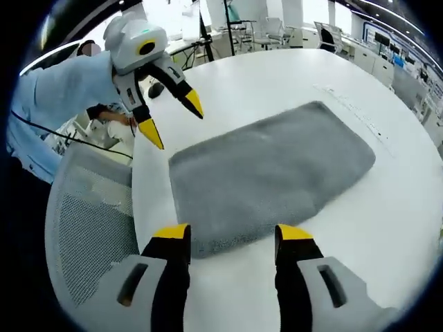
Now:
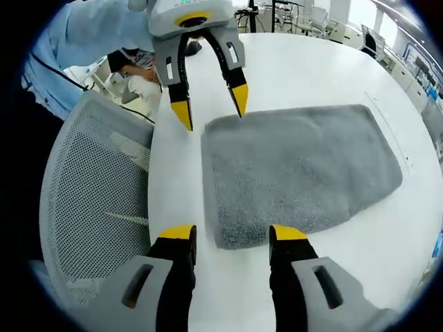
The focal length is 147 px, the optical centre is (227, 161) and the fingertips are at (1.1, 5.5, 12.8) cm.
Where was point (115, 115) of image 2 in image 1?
[99, 162]
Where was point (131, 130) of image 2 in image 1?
[114, 173]
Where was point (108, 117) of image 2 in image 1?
[93, 164]
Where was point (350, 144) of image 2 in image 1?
[306, 143]
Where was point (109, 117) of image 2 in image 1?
[93, 165]
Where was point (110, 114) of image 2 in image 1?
[94, 161]
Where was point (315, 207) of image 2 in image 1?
[277, 209]
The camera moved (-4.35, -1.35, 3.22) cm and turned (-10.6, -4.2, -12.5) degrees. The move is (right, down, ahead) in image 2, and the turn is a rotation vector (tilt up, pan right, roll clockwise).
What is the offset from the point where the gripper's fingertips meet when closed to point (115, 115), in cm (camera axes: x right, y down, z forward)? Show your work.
Same point in image 1: (99, 162)
Lens distortion: too large to triangulate
Depth ≈ 19.6 cm
Right of the camera ≈ -20.0 cm
Down from the camera ≈ -8.1 cm
Offset = (right, down, depth) - fingertips = (-20.0, -8.1, 19.6) - (1.1, 5.5, 12.8) = (-21.1, -13.6, 6.8) cm
Between the fingers? no
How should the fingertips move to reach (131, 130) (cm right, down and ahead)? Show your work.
Same point in image 1: (114, 173)
Lens distortion: too large to triangulate
Depth ≈ 23.0 cm
Right of the camera ≈ -18.1 cm
Down from the camera ≈ -5.8 cm
Offset = (right, down, depth) - fingertips = (-18.1, -5.8, 23.0) - (1.1, 5.5, 12.8) = (-19.2, -11.3, 10.2) cm
Between the fingers? no
